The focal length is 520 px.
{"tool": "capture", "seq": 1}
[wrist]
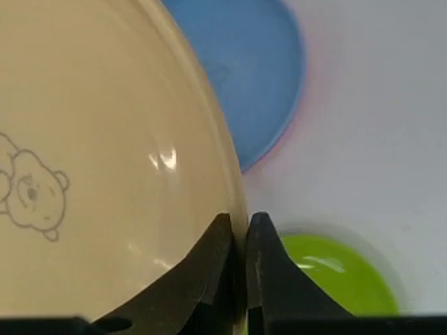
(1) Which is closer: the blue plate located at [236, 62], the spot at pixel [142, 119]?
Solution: the spot at pixel [142, 119]
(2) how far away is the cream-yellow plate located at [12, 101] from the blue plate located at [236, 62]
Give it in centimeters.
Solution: 29.6 cm
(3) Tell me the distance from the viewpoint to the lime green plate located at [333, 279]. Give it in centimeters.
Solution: 38.9 cm
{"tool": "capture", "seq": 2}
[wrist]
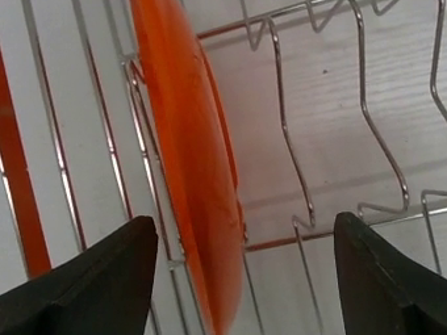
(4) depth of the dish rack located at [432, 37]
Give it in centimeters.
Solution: 25.1 cm
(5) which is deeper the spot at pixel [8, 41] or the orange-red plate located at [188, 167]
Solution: the spot at pixel [8, 41]
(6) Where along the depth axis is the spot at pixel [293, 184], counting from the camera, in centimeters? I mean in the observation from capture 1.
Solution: 42.5 cm
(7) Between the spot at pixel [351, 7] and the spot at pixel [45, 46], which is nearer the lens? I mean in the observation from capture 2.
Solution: the spot at pixel [351, 7]
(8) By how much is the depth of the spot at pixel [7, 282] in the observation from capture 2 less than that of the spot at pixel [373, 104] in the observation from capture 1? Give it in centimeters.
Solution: 8.8 cm
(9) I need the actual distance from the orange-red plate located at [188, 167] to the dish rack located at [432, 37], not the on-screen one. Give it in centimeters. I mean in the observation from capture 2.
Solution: 16.2 cm
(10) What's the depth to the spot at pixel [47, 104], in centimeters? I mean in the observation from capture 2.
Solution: 30.5 cm
